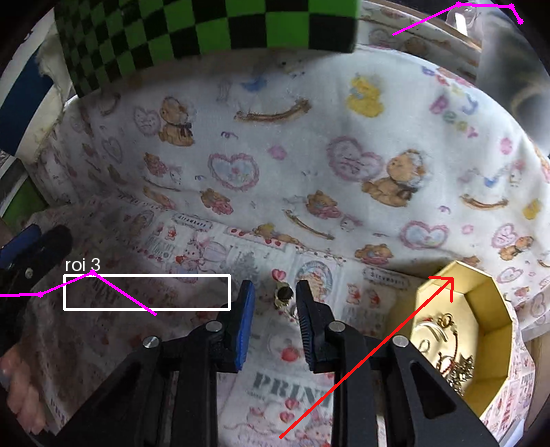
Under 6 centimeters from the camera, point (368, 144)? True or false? false
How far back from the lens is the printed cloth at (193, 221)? about 18.2 centimeters
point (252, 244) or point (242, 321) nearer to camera point (242, 321)
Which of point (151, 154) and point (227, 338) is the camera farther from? point (151, 154)
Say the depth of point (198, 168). about 13.6 centimeters
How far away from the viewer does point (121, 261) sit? about 15.4 centimeters
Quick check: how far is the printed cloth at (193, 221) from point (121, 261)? about 8.0 centimeters
